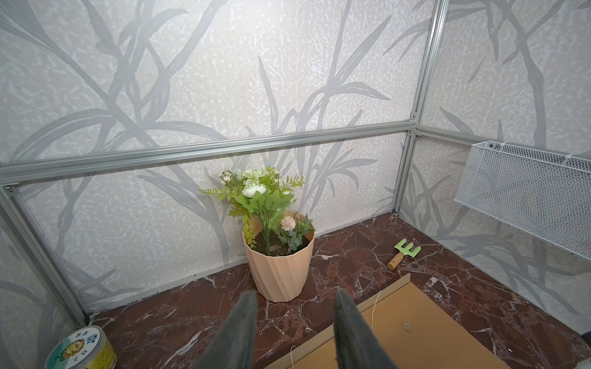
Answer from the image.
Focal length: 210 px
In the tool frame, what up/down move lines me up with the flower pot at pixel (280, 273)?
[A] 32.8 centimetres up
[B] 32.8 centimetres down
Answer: B
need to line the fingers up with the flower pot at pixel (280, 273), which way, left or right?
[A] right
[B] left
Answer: B
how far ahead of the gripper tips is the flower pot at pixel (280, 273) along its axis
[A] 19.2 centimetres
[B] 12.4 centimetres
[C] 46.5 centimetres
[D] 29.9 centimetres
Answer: D
